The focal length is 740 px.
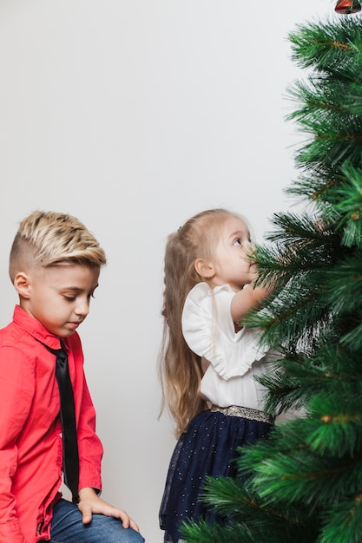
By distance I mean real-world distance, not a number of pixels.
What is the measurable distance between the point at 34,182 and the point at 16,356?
1.27m

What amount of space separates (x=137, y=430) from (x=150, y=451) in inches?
3.0

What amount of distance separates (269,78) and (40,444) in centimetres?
124

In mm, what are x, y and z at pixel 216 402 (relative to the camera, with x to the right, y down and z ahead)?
(81, 298, 1684)

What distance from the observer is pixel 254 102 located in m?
2.13

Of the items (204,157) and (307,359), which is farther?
(204,157)

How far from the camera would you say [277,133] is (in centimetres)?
210

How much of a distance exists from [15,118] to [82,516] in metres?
1.60

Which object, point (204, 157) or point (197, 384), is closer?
point (197, 384)

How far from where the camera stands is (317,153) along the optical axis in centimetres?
96

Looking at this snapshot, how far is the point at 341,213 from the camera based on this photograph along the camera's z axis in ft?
3.33

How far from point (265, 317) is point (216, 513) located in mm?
640

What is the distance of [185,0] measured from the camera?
2270mm

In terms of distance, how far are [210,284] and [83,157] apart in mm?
893

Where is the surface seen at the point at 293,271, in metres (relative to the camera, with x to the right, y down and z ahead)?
(0.17, 0.00, 1.08)

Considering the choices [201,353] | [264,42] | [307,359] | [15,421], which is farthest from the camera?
[264,42]

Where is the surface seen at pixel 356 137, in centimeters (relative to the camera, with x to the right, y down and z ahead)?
(23, -17, 95)

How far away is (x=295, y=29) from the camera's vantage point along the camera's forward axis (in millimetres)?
2043

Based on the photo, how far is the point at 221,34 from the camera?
2195 mm

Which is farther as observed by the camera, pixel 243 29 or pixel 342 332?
pixel 243 29

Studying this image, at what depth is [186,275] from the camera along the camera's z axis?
1.79 metres

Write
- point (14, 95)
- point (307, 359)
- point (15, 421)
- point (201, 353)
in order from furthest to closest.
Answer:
point (14, 95) → point (201, 353) → point (15, 421) → point (307, 359)

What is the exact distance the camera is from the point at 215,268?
5.75ft
